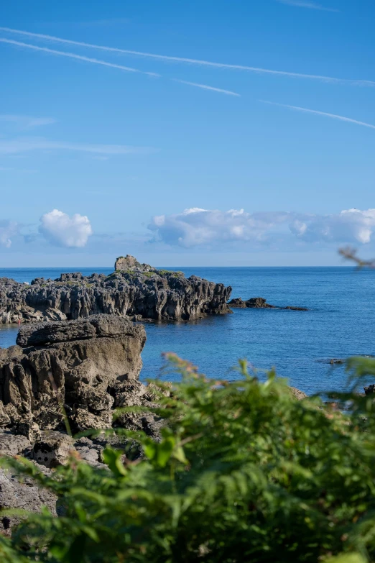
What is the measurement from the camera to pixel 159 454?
230 cm

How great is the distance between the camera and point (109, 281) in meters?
73.6

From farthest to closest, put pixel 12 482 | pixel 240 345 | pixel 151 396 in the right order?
pixel 240 345, pixel 151 396, pixel 12 482

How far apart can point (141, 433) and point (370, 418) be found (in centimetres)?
114

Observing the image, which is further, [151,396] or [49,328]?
[49,328]

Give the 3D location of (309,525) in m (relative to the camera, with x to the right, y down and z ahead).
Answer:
(0.45, 0.89, 2.08)

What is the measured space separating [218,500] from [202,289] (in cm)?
6827

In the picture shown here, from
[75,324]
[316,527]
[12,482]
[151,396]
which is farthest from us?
[75,324]

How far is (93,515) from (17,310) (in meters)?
60.7

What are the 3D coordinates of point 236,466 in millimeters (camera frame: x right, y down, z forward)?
(188, 706, 2170)

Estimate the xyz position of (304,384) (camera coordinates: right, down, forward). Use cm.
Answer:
(621, 543, 3000)

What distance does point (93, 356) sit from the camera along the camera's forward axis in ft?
59.7

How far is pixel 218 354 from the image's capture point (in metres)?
42.4

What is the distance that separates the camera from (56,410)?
15.4 metres

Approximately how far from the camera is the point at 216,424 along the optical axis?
2.49m

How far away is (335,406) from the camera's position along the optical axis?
2.70m

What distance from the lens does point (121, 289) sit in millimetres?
65062

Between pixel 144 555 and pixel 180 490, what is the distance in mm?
303

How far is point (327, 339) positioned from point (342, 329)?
7724 mm

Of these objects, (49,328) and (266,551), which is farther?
(49,328)

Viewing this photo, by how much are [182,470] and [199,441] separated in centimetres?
19

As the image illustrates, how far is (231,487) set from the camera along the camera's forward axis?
1.83 m

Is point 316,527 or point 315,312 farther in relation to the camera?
point 315,312
